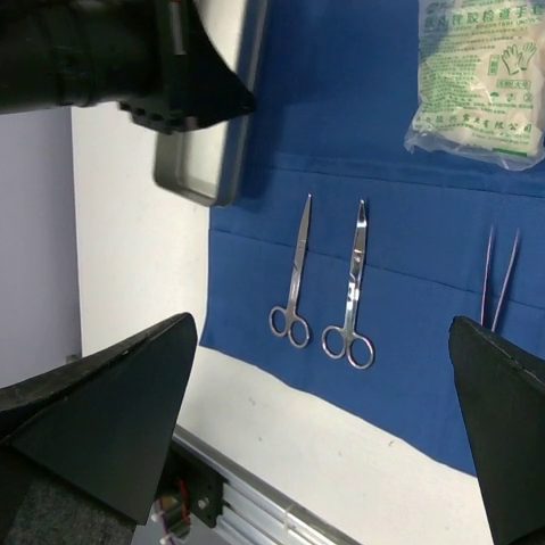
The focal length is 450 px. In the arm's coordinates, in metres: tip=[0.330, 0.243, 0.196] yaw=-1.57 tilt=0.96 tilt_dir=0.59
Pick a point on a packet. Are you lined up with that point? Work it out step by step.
Packet: pixel (487, 50)
Going straight down, the gripper lands at: (502, 273)
Offset right in the picture ≈ -0.003 m
Offset up in the picture ≈ 0.129 m
Picture right, in the arm's axes = (cos(yaw), sin(yaw)) = (cos(-1.57), sin(-1.57)) = (0.001, -1.000)
Picture up, in the arm's axes = (-sin(yaw), cos(yaw)) = (1.000, 0.001)
Move = offset right · picture right + offset up · picture up = -0.003 · (0.001, -1.000) + 0.129 · (1.000, 0.001) = (0.129, 0.003) m
Goal = tip + move = (0.330, 0.243) + (0.129, 0.003) = (0.459, 0.246) m
Distance to move = √(0.129² + 0.003²) = 0.129 m
Lined up (within 0.02 m)? 0.129 ≥ 0.02, so no
